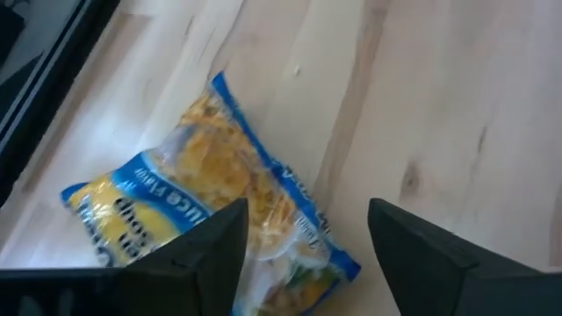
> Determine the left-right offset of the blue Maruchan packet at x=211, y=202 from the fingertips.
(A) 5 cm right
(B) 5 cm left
(B)
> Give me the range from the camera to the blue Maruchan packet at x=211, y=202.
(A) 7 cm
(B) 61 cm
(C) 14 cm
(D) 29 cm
(C)
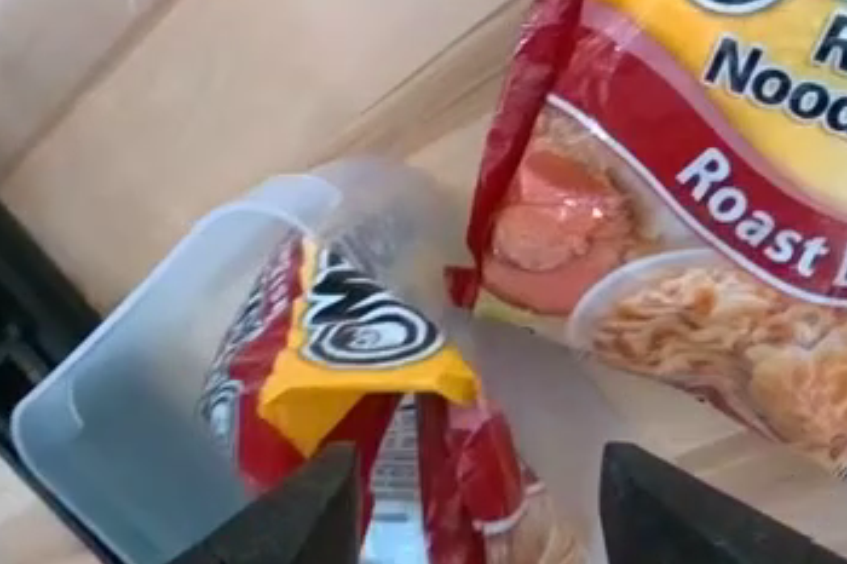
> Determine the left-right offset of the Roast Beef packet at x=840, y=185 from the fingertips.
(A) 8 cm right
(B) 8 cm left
(A)
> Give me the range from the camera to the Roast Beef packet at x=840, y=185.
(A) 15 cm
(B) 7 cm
(A)
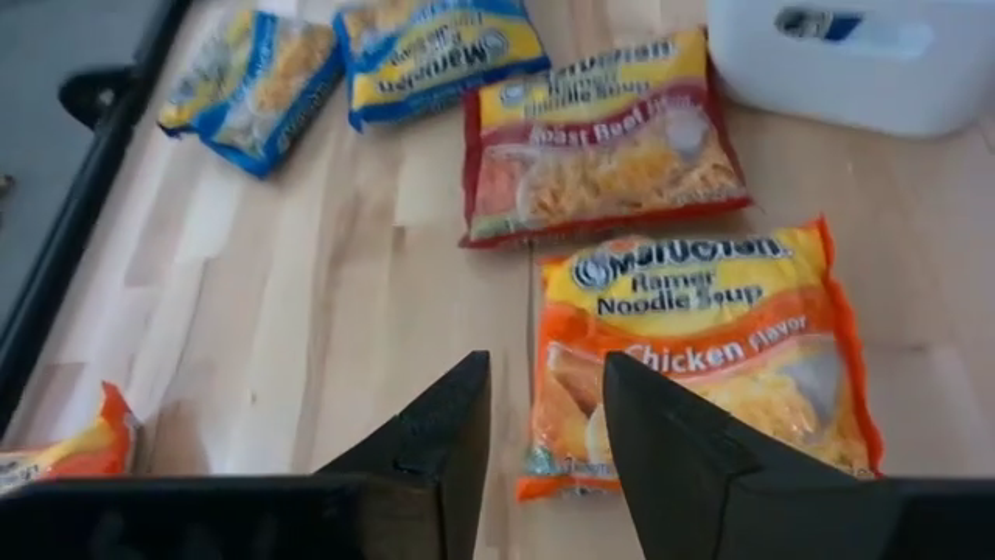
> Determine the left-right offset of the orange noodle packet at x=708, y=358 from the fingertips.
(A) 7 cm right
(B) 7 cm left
(A)
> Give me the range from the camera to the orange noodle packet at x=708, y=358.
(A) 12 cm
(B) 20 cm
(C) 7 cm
(B)
